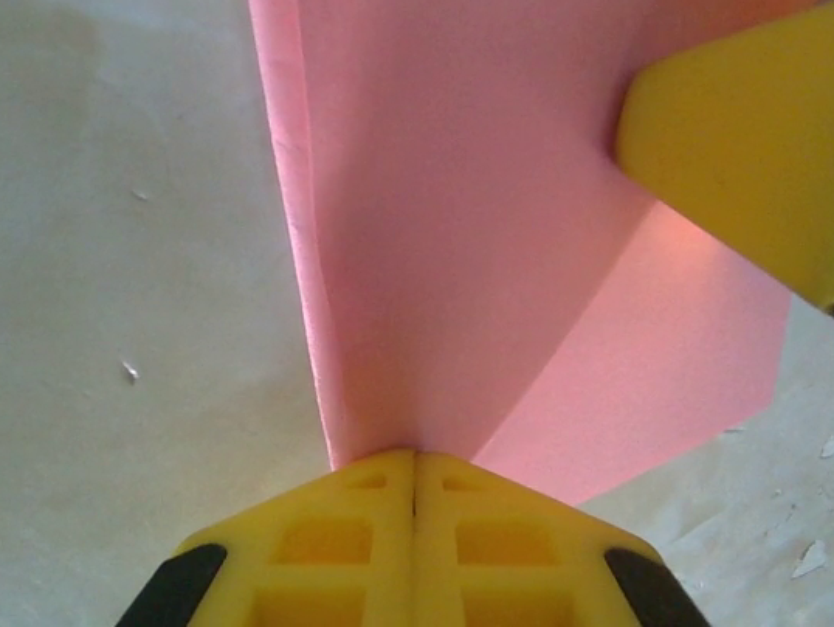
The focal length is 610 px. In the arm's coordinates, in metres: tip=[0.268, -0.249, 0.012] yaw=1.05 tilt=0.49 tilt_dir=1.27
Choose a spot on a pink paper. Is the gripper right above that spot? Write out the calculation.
Pink paper: pixel (518, 315)
Where the gripper would land: (411, 478)
Offset right in the image ≈ 0.018 m
Offset up in the image ≈ 0.025 m
Image right, in the arm's axes = (cos(yaw), sin(yaw)) = (cos(1.05), sin(1.05)) = (0.498, 0.867)
Image up, in the arm's axes = (-sin(yaw), cos(yaw)) = (-0.867, 0.498)
Move = offset right * image right + offset up * image up = 0.018 * (0.498, 0.867) + 0.025 * (-0.867, 0.498) = (-0.013, 0.028) m
Target = tip + move = (0.268, -0.249) + (-0.013, 0.028) = (0.255, -0.221) m
Distance to move = sqrt((-0.013)^2 + 0.028^2) = 0.031 m
Lined up (within 0.02 m)? 0.031 >= 0.02, so no
